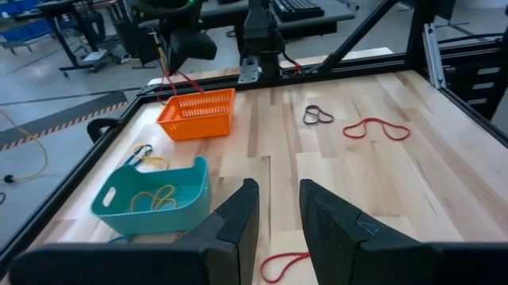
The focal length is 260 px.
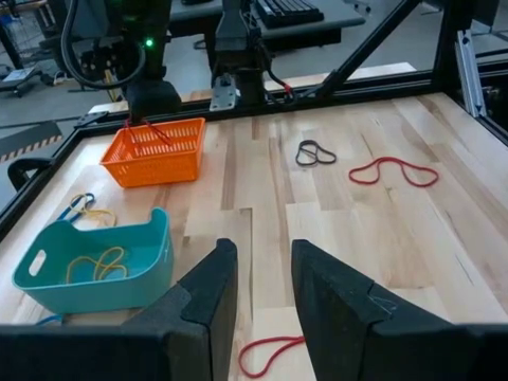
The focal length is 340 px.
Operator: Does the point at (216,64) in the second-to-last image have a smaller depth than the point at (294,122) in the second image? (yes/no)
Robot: no
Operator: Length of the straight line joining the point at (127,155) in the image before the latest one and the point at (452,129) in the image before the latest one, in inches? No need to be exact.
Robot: about 24in
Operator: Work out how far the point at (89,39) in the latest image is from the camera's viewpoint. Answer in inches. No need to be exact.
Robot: about 15in
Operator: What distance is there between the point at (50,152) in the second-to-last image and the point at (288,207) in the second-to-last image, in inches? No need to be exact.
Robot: about 105in
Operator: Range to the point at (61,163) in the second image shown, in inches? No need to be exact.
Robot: about 24in
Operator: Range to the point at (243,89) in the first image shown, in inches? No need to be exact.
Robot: about 27in
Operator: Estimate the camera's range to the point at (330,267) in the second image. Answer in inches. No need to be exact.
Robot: about 3in
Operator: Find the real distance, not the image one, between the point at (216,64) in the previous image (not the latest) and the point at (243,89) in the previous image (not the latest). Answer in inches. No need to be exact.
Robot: about 103in
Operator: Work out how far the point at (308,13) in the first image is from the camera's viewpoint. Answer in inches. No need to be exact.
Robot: about 37in
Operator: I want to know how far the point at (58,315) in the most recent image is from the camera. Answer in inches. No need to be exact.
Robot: about 14in
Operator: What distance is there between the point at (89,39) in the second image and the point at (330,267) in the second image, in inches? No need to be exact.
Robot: about 16in
